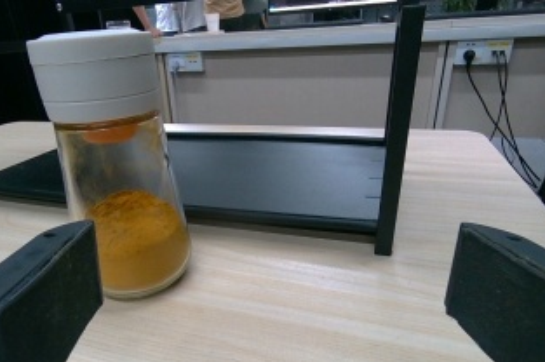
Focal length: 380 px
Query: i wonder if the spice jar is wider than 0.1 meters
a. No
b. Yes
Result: a. No
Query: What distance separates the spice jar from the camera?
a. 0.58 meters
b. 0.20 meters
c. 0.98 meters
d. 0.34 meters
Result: b. 0.20 meters
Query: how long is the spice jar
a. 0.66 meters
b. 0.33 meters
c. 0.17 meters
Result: c. 0.17 meters
